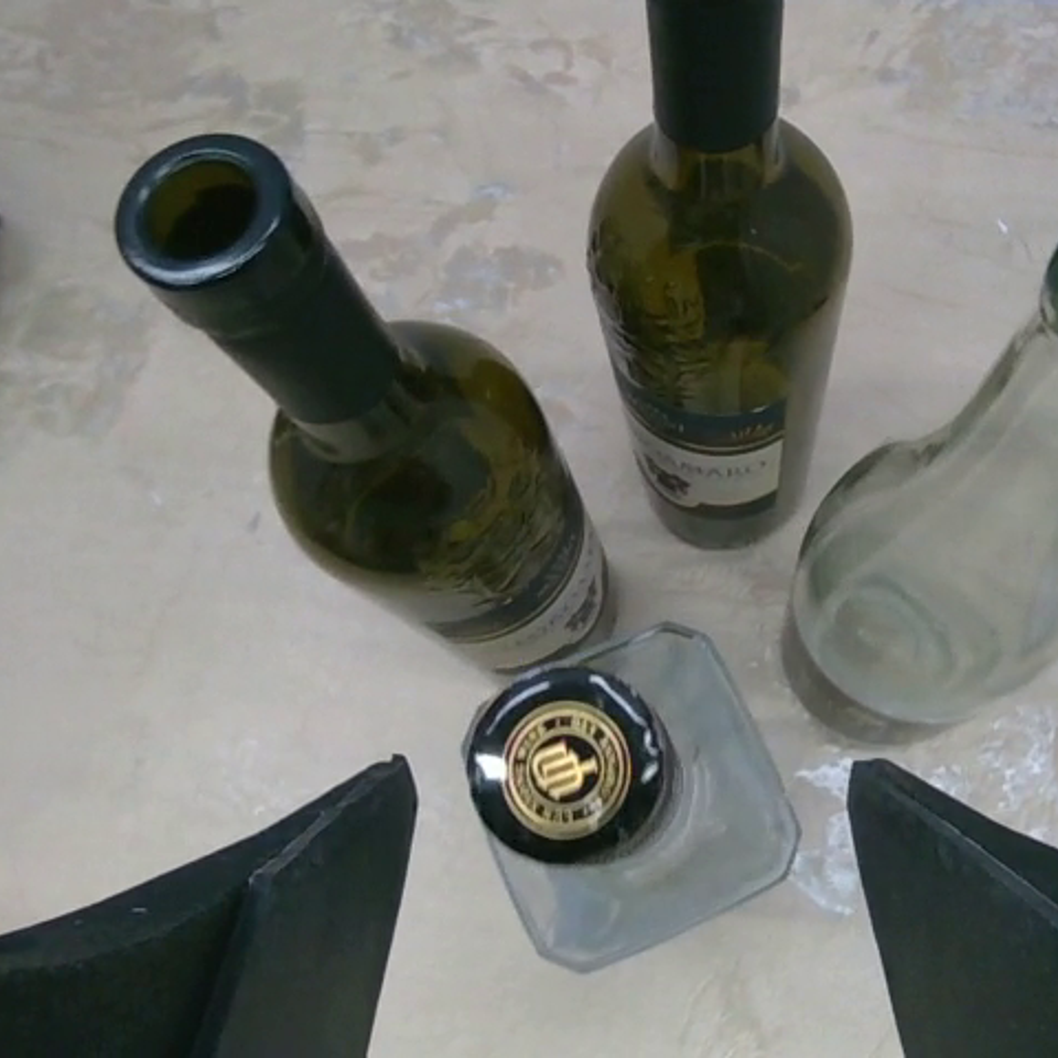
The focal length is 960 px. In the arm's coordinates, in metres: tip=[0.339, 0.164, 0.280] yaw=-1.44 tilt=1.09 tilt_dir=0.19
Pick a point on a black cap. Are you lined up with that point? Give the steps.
Black cap: at (567, 743)
Going straight down, the gripper lands at: (629, 776)
Error right in the picture ≈ -0.007 m
Error up in the picture ≈ 0.003 m
Picture right, in the arm's axes = (cos(yaw), sin(yaw)) = (cos(-1.44), sin(-1.44)) = (0.130, -0.991)
Picture up, in the arm's axes = (-sin(yaw), cos(yaw)) = (0.991, 0.130)
Move = error right · picture right + error up · picture up = -0.007 · (0.130, -0.991) + 0.003 · (0.991, 0.130) = (0.002, 0.007) m
Target = tip + move = (0.339, 0.164) + (0.002, 0.007) = (0.341, 0.171) m
Length of the move = √(0.002² + 0.007²) = 0.007 m
Lined up (within 0.02 m)? 0.007 < 0.02, so yes
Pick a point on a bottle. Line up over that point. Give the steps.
Bottle: at (721, 236)
Going straight down, the gripper lands at: (629, 776)
Error right in the picture ≈ 0.019 m
Error up in the picture ≈ 0.135 m
Picture right, in the arm's axes = (cos(yaw), sin(yaw)) = (cos(-1.44), sin(-1.44)) = (0.130, -0.991)
Picture up, in the arm's axes = (-sin(yaw), cos(yaw)) = (0.991, 0.130)
Move = error right · picture right + error up · picture up = 0.019 · (0.130, -0.991) + 0.135 · (0.991, 0.130) = (0.136, -0.001) m
Target = tip + move = (0.339, 0.164) + (0.136, -0.001) = (0.475, 0.163) m
Length of the move = √(0.136² + (-0.001)²) = 0.136 m
Lined up to begin with (within 0.02 m)? 0.136 ≥ 0.02, so no
